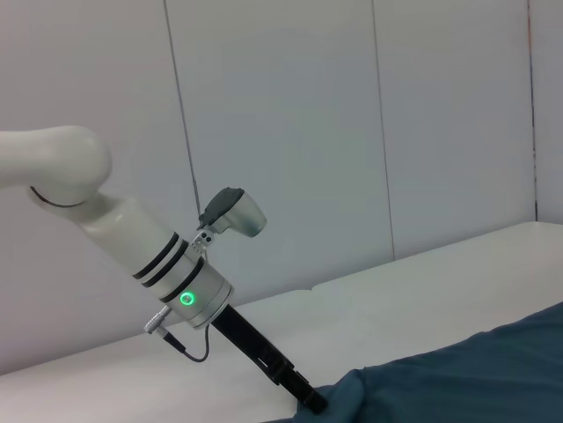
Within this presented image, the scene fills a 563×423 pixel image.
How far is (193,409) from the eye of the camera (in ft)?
2.006

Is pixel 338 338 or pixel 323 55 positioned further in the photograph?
pixel 323 55

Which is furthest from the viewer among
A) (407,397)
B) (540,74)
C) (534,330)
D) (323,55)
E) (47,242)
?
(540,74)

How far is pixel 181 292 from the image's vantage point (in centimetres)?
51.9

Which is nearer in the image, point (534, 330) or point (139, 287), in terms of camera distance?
point (534, 330)

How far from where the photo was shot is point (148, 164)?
848mm

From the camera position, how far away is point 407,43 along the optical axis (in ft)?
3.323

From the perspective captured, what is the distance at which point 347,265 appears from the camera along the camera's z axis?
104.5cm

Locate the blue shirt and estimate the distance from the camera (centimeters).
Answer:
(456,375), 59.5 centimeters

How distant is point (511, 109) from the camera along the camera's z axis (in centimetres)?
115.7

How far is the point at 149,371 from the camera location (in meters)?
0.723

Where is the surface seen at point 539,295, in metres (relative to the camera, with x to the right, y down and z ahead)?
(0.383, 0.125, 0.815)

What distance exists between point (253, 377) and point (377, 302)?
28.1cm

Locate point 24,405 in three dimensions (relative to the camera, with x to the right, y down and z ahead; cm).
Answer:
(-32.7, 24.0, 67.0)

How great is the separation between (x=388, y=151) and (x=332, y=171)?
0.131 meters

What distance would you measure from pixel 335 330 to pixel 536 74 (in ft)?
2.481

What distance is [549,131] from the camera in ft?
3.825

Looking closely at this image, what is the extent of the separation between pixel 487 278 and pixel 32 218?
2.414 ft
